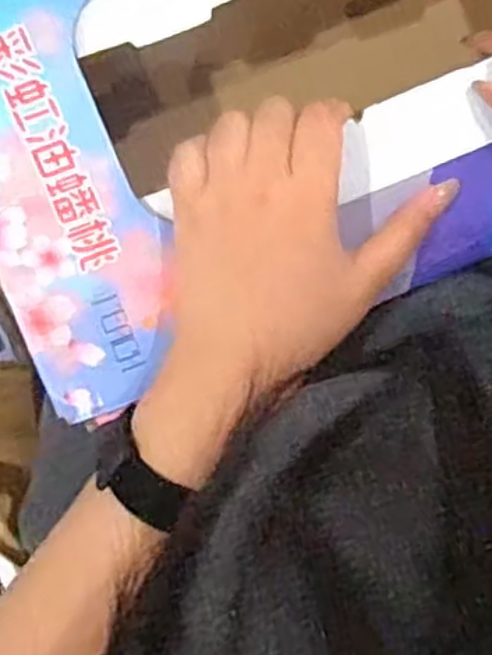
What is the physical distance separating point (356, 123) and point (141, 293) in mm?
128

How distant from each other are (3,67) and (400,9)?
8.75 inches

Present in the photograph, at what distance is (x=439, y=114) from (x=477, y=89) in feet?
0.069

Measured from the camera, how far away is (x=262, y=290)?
339 mm

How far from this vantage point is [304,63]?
0.434 m

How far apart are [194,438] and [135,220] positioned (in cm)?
10.1

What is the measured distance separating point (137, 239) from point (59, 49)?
0.303 ft

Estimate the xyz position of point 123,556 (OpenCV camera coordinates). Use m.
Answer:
(-0.047, 0.086, 0.343)

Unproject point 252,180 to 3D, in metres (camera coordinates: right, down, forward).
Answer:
(0.003, -0.065, 0.345)

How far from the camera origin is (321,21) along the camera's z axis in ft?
1.394

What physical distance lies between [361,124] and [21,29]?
16.0cm

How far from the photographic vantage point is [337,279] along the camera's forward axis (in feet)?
1.139

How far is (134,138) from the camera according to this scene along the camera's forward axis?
43.9 centimetres

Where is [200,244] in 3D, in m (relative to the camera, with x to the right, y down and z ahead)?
(-0.020, -0.037, 0.350)

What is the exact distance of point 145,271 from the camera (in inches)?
14.74

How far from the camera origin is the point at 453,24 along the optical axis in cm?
43.1

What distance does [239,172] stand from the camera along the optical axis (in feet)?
1.141

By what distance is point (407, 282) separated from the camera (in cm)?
38.8
